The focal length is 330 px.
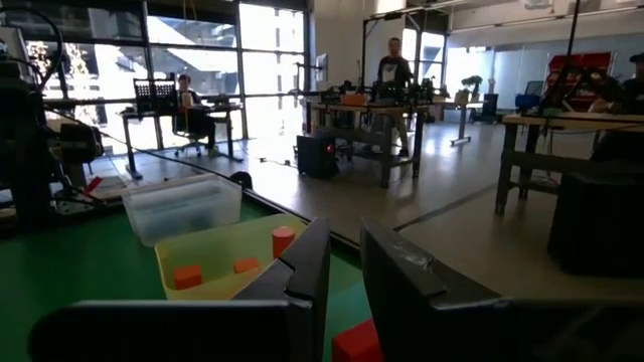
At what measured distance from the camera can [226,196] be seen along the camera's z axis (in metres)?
0.625

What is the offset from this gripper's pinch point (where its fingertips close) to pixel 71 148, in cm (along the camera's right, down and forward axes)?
(-40.9, -6.1, 40.8)

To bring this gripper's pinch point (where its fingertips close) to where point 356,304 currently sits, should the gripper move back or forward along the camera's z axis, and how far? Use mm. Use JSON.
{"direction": "forward", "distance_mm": 271}

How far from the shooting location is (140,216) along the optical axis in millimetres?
533

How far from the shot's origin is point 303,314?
41 mm

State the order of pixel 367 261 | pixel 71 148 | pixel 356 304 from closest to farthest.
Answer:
pixel 367 261, pixel 356 304, pixel 71 148

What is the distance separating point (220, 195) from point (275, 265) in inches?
22.72

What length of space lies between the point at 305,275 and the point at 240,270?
385 millimetres

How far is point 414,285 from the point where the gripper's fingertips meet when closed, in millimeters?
46

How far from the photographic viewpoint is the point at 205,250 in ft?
1.475

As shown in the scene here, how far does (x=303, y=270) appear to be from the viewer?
6.8 cm

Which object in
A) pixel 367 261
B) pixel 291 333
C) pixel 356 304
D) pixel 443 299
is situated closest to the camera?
pixel 291 333

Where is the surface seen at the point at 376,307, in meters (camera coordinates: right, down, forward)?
(0.015, 0.035, 0.086)

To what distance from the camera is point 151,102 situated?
9.176ft

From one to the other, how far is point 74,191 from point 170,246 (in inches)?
13.48

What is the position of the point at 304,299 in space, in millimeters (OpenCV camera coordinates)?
(-3, 22, 57)

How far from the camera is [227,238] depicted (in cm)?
46.6

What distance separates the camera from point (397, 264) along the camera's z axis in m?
0.072

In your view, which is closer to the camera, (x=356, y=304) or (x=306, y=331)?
(x=306, y=331)

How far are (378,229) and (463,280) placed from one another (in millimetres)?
31

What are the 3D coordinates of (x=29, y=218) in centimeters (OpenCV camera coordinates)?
(-50.4, 7.6, 55.9)

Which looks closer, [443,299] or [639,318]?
[639,318]

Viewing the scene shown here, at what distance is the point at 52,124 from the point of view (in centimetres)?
50.2

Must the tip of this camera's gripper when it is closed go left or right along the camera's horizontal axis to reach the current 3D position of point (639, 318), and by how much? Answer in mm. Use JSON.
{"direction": "right", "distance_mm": 24}

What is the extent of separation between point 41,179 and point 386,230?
0.679m

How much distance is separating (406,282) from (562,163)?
6.757ft

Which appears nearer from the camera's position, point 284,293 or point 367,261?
point 284,293
